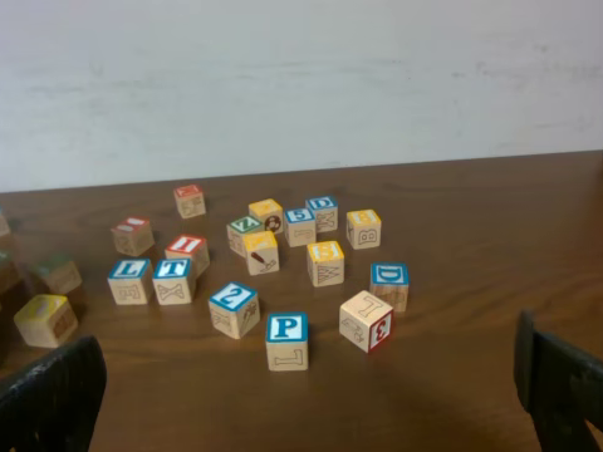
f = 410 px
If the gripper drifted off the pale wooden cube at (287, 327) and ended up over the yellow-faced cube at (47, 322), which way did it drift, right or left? left
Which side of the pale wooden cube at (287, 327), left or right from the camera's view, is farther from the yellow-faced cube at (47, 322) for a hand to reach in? right
